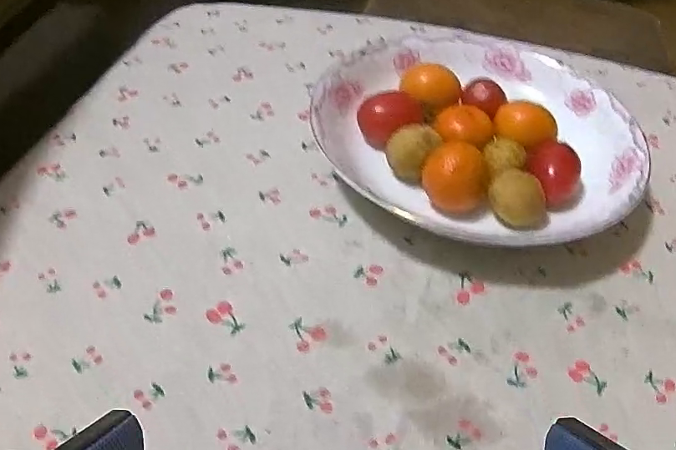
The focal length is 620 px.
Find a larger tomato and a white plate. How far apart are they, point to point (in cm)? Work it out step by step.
Larger tomato: pixel (389, 110), depth ≈ 32.4 cm
White plate: pixel (598, 125), depth ≈ 34.3 cm
Gap in the image plane ≈ 12.7 cm
Depth gap = 34.3 − 32.4 = 1.9 cm
Straight-line distance = √(gap in the image plane² + depth gap²) = √(12.7² + 1.9²) = 12.8 cm
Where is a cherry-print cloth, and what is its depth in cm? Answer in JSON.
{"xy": [348, 386], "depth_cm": 25.3}
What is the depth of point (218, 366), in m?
0.256
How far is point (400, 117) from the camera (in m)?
0.325
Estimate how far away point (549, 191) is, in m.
0.301
